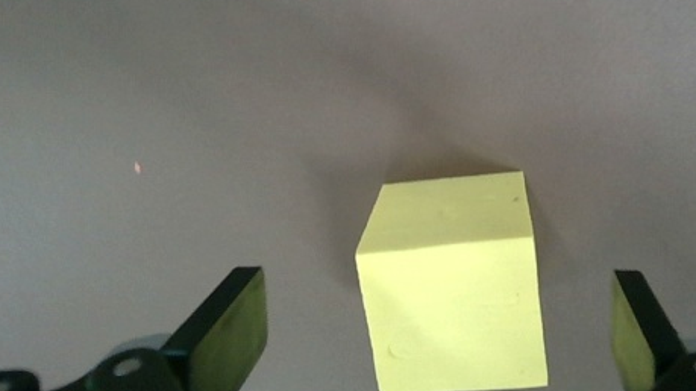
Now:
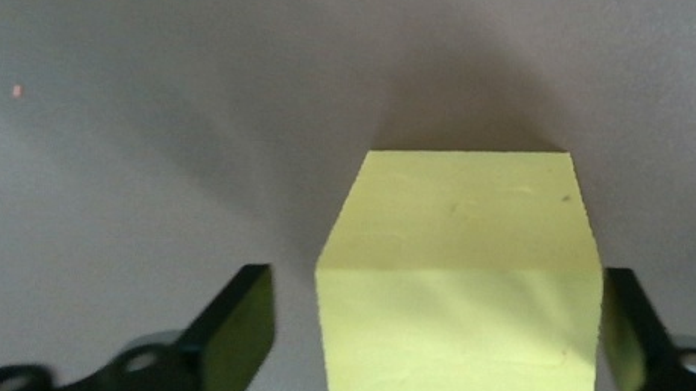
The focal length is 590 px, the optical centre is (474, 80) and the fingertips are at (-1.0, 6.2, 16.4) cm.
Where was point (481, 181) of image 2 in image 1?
[460, 196]
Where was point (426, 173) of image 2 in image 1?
[423, 195]
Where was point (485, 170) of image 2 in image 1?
[463, 189]
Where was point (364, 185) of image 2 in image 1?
[382, 205]
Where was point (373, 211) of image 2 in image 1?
[389, 219]
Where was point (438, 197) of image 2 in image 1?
[431, 207]
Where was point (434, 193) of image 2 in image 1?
[428, 205]
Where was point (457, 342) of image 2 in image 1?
[449, 295]
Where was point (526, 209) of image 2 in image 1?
[489, 209]
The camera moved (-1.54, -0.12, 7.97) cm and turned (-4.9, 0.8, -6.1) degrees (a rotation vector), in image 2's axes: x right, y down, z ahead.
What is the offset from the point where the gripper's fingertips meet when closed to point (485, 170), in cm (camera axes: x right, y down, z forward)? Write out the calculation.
In image 1: (463, 189)
Lens distortion: small
Corrected for the turn = (463, 189) rotated by (4.9, -0.8, 6.1) degrees = (446, 135)
Parallax in x = 446 − 485 = -39 px
Pixels from centre = 446 − 474 = -28 px
Depth = (focal length × move right − pixels from centre × move ahead) ÷ parallax = (590 × (-1.54) − (-28) × 7.97) ÷ (-39) = (-908.6 − (-223.16)) ÷ (-39) = -685.44 ÷ (-39) = 17.6 cm
Right of the camera = (x − centre x) × depth ÷ focal length = (485 − 474) × 17.6 ÷ 590 = 0.3 cm
Down from the camera = (y − centre y) × depth ÷ focal length = (170 − 80) × 17.6 ÷ 590 = 2.7 cm
Offset = (right, down, depth) − fingertips = (0.3, 2.7, 17.6) − (-1.0, 6.2, 16.4) = (1.3, -3.5, 1.2) cm
Between the fingers? no
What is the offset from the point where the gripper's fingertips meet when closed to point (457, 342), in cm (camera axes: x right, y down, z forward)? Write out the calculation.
In image 1: (449, 295)
Lens distortion: small
Corrected for the turn = (449, 295) rotated by (4.9, -0.8, 6.1) degrees = (422, 236)
Parallax in y = 236 − 342 = -106 px
Pixels from centre = 236 − 80 = 156 px
Depth = (focal length × move down − pixels from centre × move ahead) ÷ parallax = (590 × (-0.12) − 156 × 7.97) ÷ (-106) = (-70.8 − 1243.32) ÷ (-106) = -1314.12 ÷ (-106) = 12.4 cm
Right of the camera = (x − centre x) × depth ÷ focal length = (457 − 474) × 12.4 ÷ 590 = -0.4 cm
Down from the camera = (y − centre y) × depth ÷ focal length = (342 − 80) × 12.4 ÷ 590 = 5.5 cm
Offset = (right, down, depth) − fingertips = (-0.4, 5.5, 12.4) − (-1.0, 6.2, 16.4) = (0.6, -0.7, -4.0) cm
Between the fingers? maybe
